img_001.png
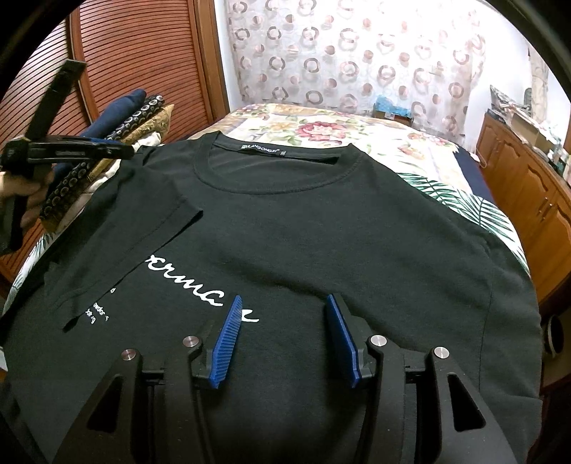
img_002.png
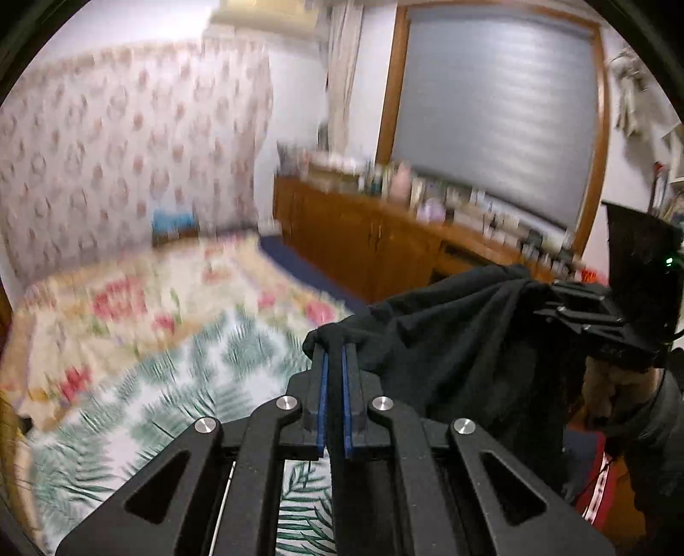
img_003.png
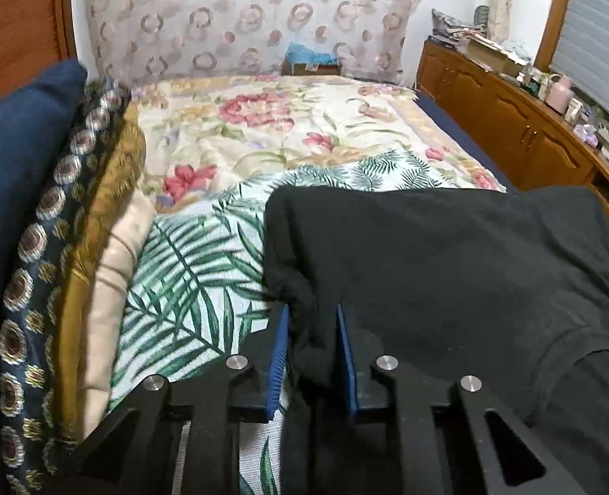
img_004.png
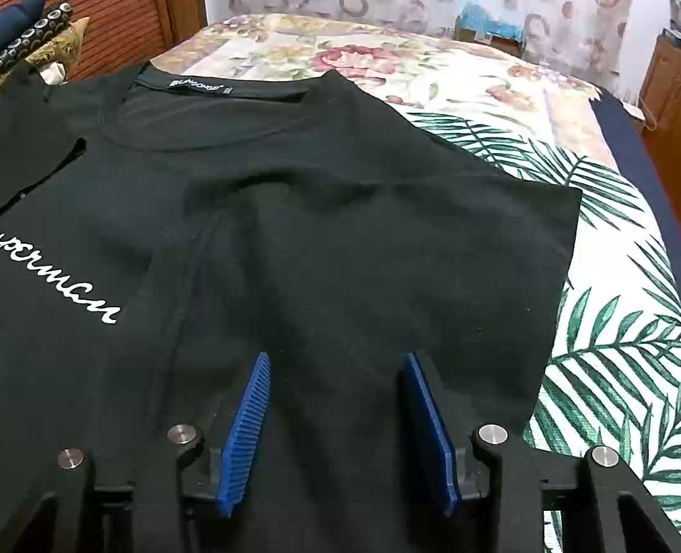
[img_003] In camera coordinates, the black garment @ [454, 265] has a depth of fifteen centimetres.
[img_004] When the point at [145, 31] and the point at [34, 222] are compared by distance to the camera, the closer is the point at [34, 222].
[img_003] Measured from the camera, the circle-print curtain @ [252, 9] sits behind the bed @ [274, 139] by forty-eight centimetres.
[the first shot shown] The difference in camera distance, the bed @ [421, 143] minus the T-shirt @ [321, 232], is seventy centimetres.
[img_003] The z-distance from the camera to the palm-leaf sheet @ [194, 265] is fifteen centimetres.
